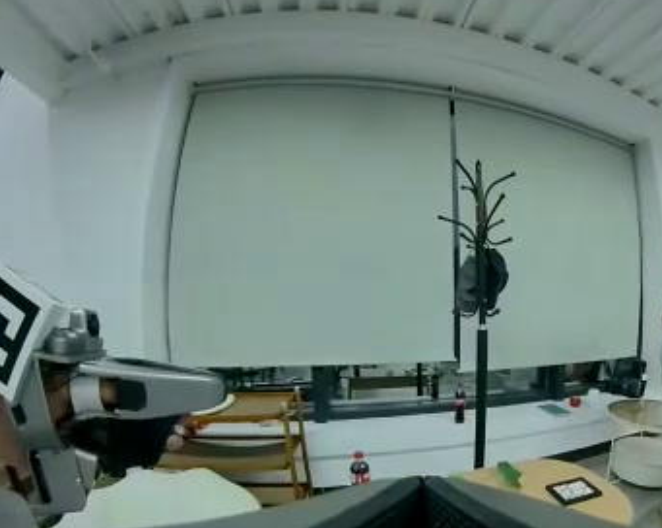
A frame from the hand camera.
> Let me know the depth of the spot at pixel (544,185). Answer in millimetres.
1691
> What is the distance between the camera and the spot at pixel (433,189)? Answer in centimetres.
173.3
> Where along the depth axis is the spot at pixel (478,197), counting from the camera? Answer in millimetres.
1200
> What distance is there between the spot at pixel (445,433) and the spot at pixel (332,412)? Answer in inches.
27.3
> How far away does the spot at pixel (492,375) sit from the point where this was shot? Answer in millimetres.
1715
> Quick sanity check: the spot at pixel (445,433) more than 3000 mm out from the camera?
Nope.
